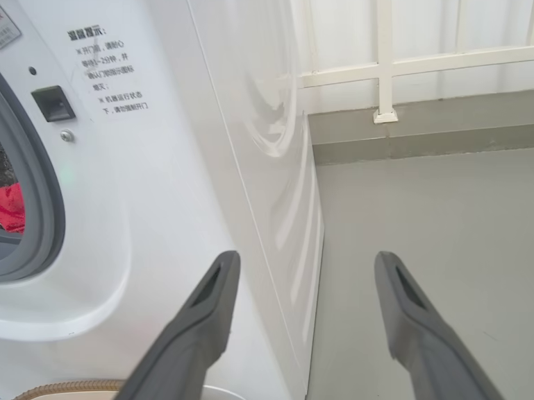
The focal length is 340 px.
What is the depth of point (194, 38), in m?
0.199
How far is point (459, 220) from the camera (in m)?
0.700
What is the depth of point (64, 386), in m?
0.405
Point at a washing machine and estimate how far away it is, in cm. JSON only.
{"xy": [76, 77], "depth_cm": 18.2}
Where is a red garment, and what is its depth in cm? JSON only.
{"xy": [5, 197], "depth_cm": 33.9}
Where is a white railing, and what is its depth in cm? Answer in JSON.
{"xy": [332, 75], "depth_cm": 90.6}
